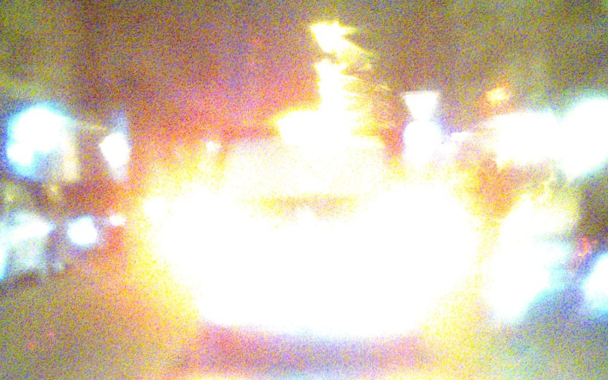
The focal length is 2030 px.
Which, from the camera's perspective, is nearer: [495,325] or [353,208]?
[353,208]

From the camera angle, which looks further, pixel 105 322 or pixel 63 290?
pixel 63 290

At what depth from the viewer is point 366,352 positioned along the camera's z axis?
52.2 ft

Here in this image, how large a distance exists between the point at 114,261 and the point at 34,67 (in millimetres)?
12216

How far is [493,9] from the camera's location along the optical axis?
1991 inches

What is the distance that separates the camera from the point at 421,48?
166ft

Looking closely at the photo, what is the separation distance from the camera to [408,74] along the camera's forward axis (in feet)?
167

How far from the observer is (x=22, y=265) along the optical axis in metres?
25.6

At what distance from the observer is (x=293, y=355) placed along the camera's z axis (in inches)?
626

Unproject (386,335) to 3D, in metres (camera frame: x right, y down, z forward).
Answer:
(0.65, 1.14, 15.97)

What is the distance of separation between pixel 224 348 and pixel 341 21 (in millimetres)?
35173

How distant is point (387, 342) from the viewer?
15945 mm

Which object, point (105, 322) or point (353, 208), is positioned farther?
point (105, 322)

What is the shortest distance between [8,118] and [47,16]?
7490 millimetres

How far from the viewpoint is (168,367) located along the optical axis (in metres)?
15.7

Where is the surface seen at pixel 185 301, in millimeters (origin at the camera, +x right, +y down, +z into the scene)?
(-939, 879, 16180)

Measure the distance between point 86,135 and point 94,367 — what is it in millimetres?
46781

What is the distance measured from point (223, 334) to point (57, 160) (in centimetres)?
3962

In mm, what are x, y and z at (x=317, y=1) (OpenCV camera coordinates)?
(325, -4665, 50643)

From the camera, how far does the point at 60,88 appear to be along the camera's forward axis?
56348mm

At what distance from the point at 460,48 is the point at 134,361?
114 feet

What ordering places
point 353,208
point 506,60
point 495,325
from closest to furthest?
point 353,208 < point 495,325 < point 506,60

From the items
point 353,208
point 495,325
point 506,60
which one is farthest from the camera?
point 506,60
